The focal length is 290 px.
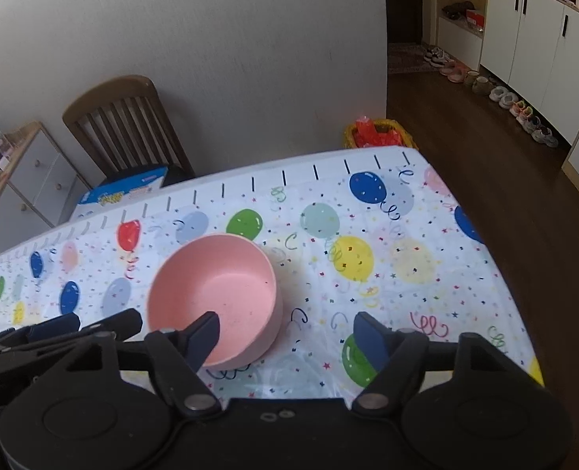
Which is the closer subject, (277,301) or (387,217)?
(277,301)

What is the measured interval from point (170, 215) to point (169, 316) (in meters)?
0.146

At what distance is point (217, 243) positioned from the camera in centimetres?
24.5

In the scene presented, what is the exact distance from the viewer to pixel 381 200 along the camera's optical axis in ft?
0.980

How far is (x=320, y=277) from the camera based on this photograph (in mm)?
262

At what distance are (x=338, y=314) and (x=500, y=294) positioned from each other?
0.518 feet

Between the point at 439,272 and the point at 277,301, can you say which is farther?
the point at 439,272

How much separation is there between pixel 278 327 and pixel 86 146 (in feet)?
3.469

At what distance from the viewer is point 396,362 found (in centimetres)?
7.1

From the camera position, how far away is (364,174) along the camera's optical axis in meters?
0.318

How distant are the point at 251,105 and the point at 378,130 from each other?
0.495 m

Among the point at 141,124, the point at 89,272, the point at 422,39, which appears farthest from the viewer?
the point at 422,39

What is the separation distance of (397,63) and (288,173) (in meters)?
2.185

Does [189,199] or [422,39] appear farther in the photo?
[422,39]

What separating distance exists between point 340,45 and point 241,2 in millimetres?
343

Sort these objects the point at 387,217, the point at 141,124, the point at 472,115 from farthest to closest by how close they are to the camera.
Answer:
the point at 472,115 > the point at 141,124 > the point at 387,217

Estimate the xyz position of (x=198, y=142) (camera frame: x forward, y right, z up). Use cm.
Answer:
(101.6, -33.6, 34.3)

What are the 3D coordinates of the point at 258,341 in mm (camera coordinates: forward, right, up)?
(194, -21, -74)

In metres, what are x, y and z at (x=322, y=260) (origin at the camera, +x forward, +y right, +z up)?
(0.271, 0.031, -0.024)

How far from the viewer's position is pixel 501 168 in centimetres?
121.4

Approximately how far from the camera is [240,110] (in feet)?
3.107

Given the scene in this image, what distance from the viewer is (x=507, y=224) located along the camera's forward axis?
3.405 ft

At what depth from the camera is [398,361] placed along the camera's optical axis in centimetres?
7.1
